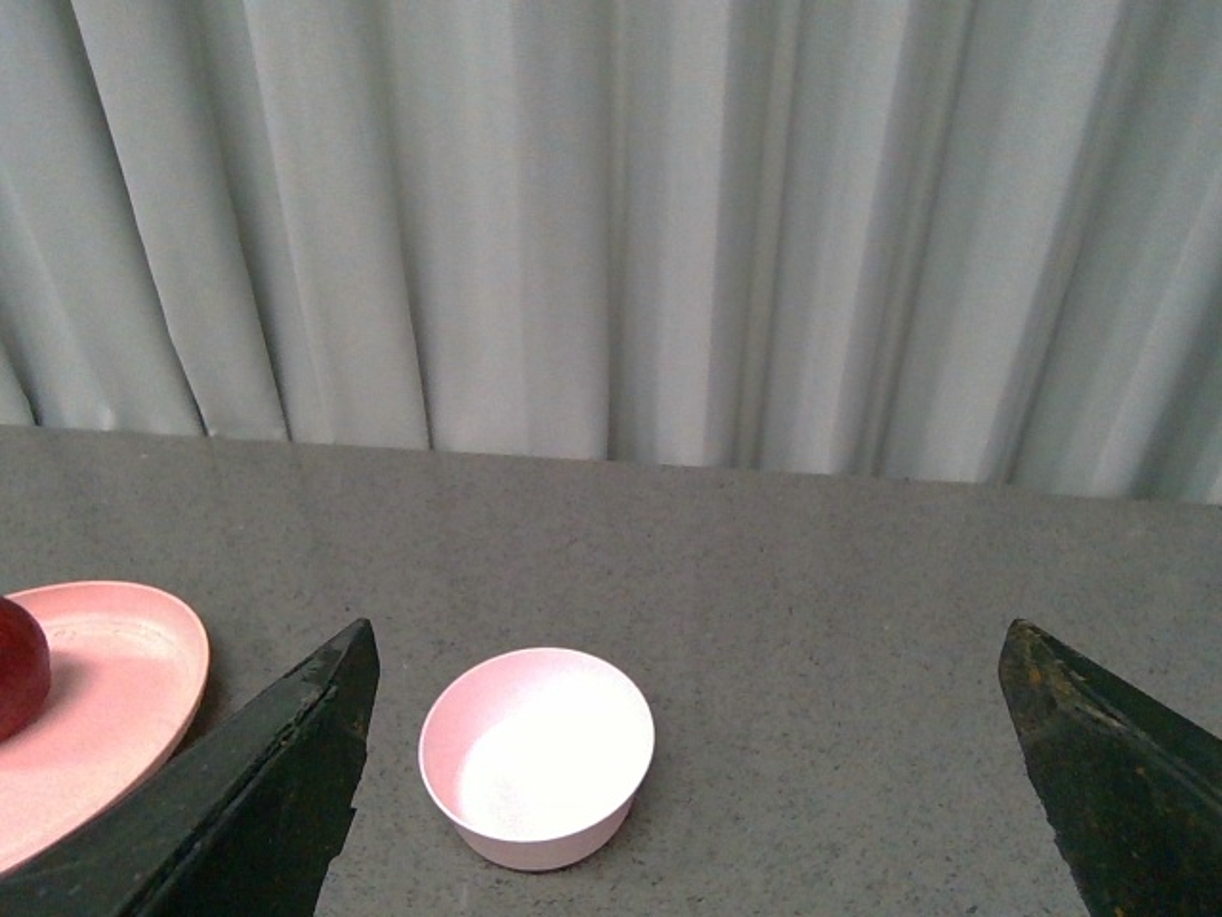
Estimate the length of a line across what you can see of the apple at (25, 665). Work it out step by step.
Physical size ≈ 6.9 cm
Edge pixels: (25, 610), (25, 726)
Size in pixels = 726 − 610 = 116 px
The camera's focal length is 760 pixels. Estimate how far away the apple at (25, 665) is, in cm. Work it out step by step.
Distance = focal length × physical size / size in pixels = 760 × 6.9 / 116 = 45.2 cm
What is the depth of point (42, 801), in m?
0.409
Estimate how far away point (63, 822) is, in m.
0.392
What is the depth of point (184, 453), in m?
0.738
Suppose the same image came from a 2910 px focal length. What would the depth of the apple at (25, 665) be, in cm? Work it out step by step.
Distance = focal length × physical size / size in pixels = 2910 × 6.9 / 116 = 173.1 cm
